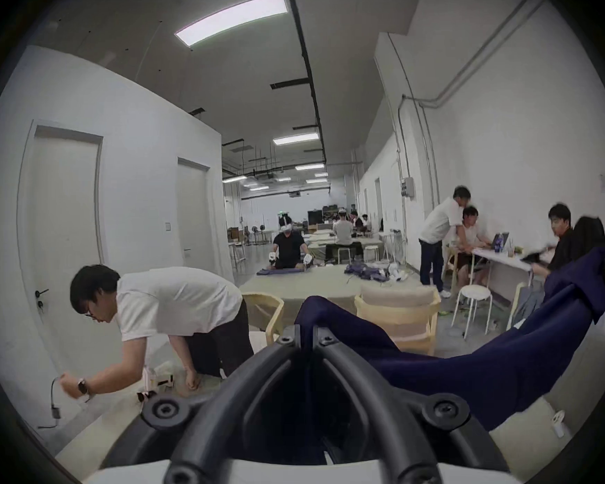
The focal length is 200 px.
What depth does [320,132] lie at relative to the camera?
5.092 meters

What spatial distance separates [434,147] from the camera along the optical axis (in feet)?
8.796

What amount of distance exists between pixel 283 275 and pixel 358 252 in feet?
8.964

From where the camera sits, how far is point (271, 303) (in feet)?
4.165

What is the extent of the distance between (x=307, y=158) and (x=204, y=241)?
687.6 cm

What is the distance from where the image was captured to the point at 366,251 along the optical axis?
464.8 centimetres

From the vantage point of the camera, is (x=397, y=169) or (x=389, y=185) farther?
(x=389, y=185)

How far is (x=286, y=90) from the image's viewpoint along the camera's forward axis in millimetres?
4816

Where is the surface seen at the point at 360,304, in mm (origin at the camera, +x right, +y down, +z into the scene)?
(339, 369, 1092)

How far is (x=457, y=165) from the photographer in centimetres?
245.6

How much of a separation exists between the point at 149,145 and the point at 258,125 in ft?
20.365

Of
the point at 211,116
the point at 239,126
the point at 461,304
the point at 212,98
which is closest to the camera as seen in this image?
the point at 461,304

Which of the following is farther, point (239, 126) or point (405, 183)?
point (239, 126)

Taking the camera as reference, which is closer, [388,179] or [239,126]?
[388,179]

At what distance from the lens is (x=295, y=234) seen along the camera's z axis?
3.068 m

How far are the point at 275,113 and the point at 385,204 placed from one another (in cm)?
496.2

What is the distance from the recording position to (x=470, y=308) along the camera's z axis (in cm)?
127.6

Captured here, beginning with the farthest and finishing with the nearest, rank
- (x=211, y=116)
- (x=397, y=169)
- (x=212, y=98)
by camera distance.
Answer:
1. (x=211, y=116)
2. (x=212, y=98)
3. (x=397, y=169)

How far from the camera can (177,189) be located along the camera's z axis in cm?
229.6

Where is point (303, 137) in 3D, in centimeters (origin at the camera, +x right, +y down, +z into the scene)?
(1.2, -277.1, 478.3)

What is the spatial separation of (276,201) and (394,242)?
5.120 meters

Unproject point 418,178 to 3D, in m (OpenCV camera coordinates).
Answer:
(1.998, -1.111, 2.925)

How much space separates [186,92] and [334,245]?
588.6 cm
